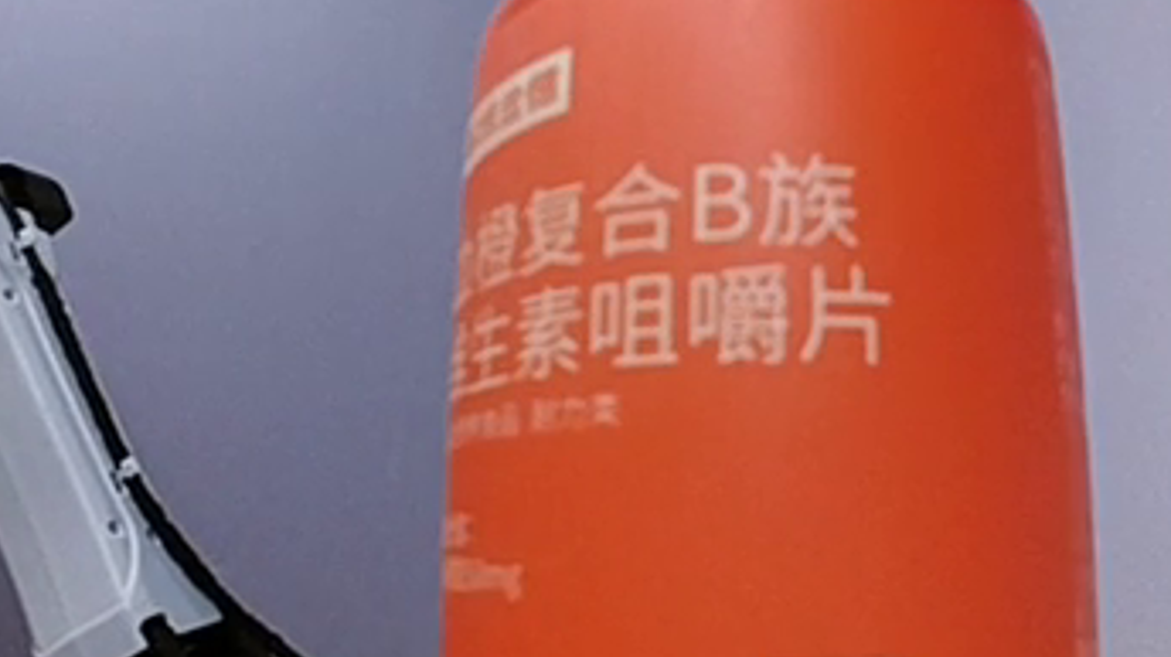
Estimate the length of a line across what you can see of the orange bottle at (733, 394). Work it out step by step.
Physical size: about 4.6 cm
Edge pixels: (454, 394), (1080, 394)
Size in the image = 1080 - 454 = 626 px
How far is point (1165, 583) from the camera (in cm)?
71.4
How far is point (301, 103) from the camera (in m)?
0.74
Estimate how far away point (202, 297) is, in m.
0.70
